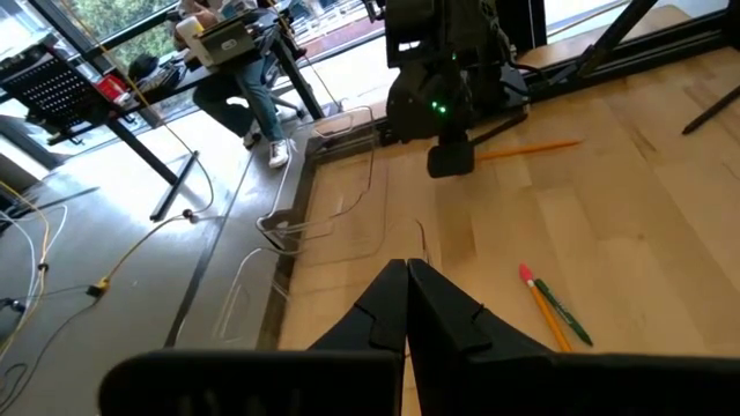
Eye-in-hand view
[request] Estimate how far from the lens the point at column 598, row 104 is.
[reply] approximately 58.6 centimeters
[request] Please compare the point at column 581, row 202 and the point at column 118, row 131 and say which is nearer to the camera.
[reply] the point at column 581, row 202
[request] What's the depth of the point at column 348, row 17 in this frame?
[reply] approximately 322.9 centimeters
[request] Let me check the distance from the point at column 598, row 104 to the point at column 118, row 131.
[reply] approximately 291.1 centimeters
[request] At what distance from the camera does the point at column 120, row 252 appear?
[reply] approximately 271.4 centimeters
[request] I'm trying to figure out if the point at column 498, row 307 or the point at column 505, row 44 is closer to the camera. Which?
[reply] the point at column 498, row 307
[request] What is the direct line distance between the point at column 505, row 44 and the point at column 348, row 17?
[reply] approximately 303.7 centimeters
